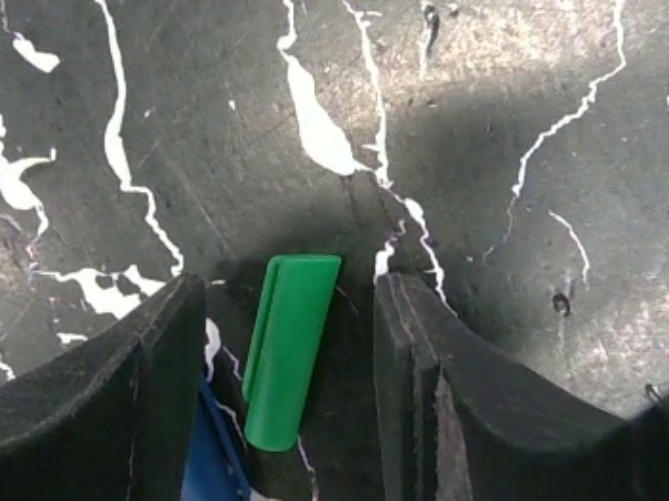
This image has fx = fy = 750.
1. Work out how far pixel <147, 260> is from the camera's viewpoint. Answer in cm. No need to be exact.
16
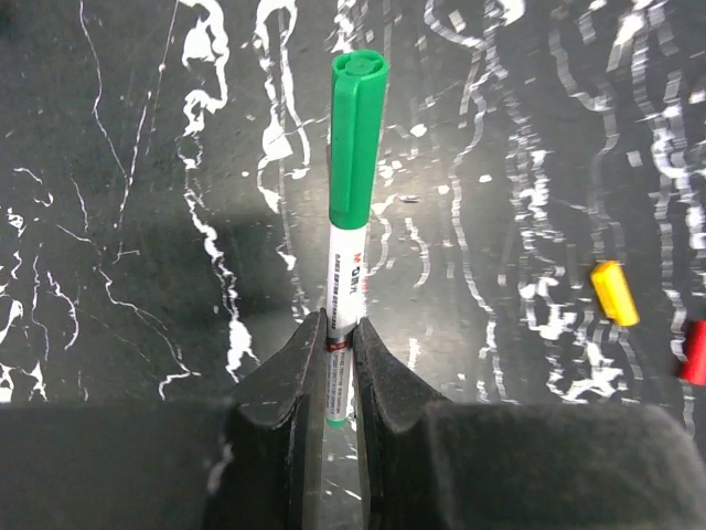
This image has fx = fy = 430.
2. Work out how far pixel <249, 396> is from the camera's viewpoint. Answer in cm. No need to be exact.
8
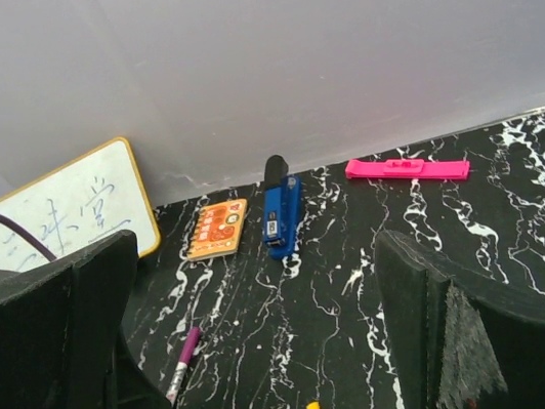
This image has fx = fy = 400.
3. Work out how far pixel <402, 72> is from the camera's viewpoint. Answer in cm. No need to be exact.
52
